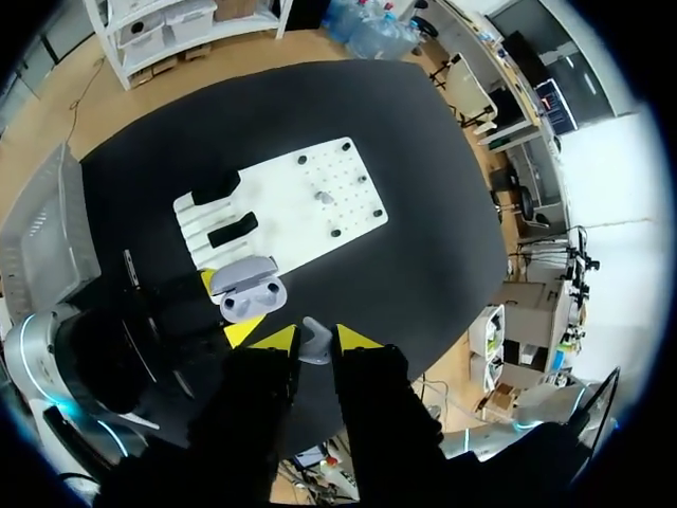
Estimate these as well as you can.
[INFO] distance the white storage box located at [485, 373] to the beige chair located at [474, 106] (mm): 1849
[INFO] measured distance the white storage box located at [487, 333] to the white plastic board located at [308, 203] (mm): 1596
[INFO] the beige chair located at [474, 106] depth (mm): 934
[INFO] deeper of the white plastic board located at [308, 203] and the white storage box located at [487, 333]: white storage box
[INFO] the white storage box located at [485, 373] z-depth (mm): 1158
